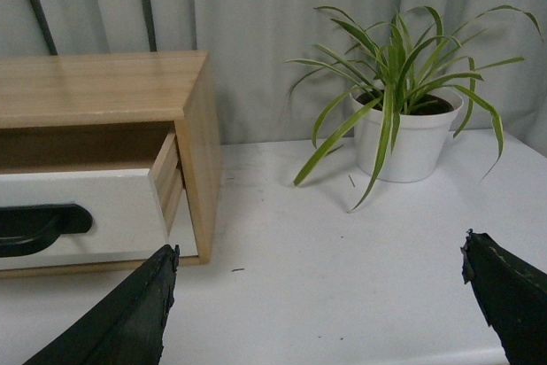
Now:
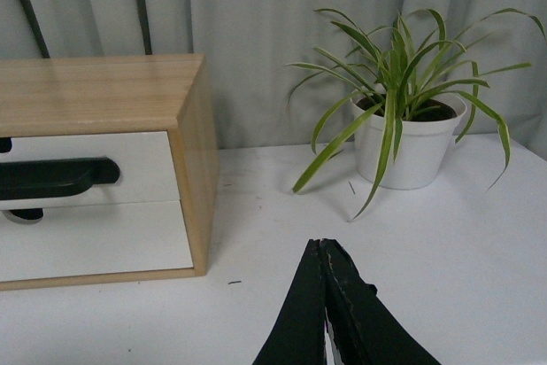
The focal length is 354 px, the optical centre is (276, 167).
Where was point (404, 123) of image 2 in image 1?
[401, 117]
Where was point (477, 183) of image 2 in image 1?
[474, 176]
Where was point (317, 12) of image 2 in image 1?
[317, 10]
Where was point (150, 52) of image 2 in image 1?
[154, 50]
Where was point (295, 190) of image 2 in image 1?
[296, 183]
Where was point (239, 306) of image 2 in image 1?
[242, 292]
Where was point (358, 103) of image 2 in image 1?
[357, 98]
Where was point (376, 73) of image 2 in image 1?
[375, 68]
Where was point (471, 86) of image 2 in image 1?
[467, 80]
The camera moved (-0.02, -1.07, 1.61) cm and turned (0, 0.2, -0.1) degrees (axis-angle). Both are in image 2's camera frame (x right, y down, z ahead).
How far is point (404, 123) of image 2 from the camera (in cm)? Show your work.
Match in image 1: (401, 117)
Lens distortion: small
With the camera's turn undone = (401, 117) rotated by (0, -0.2, 0.1) degrees = (400, 117)
Disparity in y = 117 - 123 = -6 px, too small to triangulate
Estimated depth ~ 53.6 cm
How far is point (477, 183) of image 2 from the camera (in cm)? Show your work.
Match in image 1: (474, 176)
Lens distortion: small
With the camera's turn undone = (474, 176) rotated by (0, -0.2, 0.1) degrees = (472, 176)
Disparity in y = 176 - 183 = -7 px, too small to triangulate
Estimated depth ~ 62.8 cm
